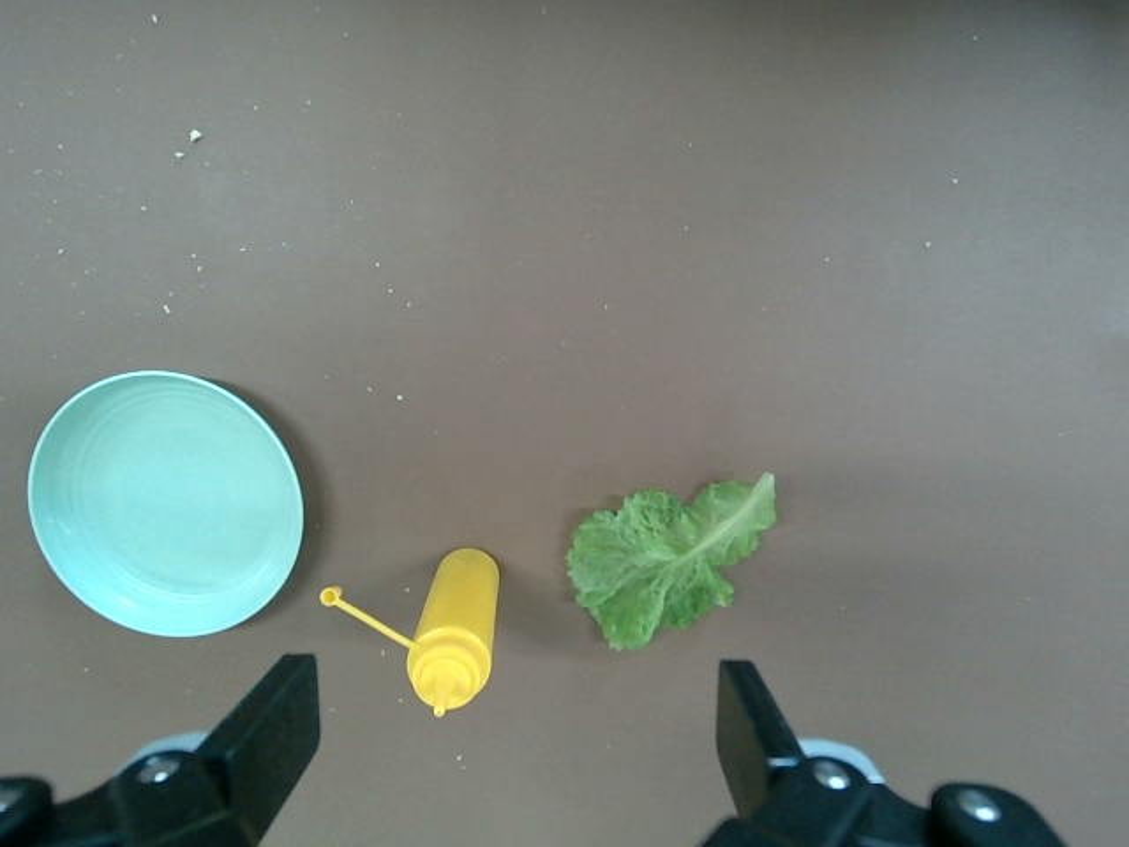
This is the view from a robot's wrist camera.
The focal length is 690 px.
Query: How much is the width of the green lettuce leaf?
Result: 4.2 in
Query: I'm curious how long the green lettuce leaf is.
Result: 6.4 in
Query: How far away does the green lettuce leaf sit from the point where this was shot?
Result: 19.8 in
Query: Looking at this photo, is the yellow squeeze bottle or the mint green plate farther from where the picture was taken?
Result: the mint green plate
